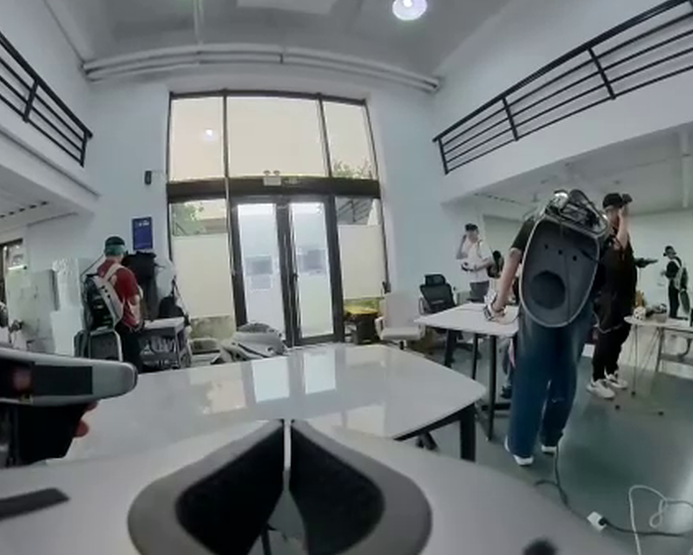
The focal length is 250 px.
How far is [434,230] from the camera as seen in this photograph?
4512 mm

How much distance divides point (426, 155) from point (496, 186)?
1.435 meters

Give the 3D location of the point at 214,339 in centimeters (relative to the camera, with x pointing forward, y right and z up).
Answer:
(326.7, -195.1, -91.7)

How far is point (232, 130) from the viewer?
349.4cm

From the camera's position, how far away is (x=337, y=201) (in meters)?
4.192

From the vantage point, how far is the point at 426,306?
3333mm

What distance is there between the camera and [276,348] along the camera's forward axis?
1385 mm

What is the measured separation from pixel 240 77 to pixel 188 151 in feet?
5.310

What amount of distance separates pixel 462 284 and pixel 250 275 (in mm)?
3808

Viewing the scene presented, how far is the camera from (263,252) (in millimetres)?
3649

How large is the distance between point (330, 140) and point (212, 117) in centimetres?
206.3

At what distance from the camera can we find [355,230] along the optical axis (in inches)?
169.36

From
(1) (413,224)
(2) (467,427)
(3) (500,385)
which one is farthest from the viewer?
(1) (413,224)

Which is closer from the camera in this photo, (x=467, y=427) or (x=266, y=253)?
(x=467, y=427)

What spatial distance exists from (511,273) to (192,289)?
144.29 inches

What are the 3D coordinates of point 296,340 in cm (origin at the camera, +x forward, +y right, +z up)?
(380.1, -77.6, -100.8)

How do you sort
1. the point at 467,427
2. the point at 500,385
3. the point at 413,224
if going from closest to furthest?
the point at 467,427
the point at 500,385
the point at 413,224

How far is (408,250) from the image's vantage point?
4279 millimetres

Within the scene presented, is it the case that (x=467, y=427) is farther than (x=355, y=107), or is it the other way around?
(x=355, y=107)

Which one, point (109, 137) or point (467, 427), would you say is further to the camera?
point (109, 137)

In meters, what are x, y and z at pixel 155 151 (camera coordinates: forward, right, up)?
(2.797, -2.702, 1.971)

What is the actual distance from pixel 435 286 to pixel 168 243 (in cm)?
383.7

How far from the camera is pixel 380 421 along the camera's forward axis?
54.8 centimetres
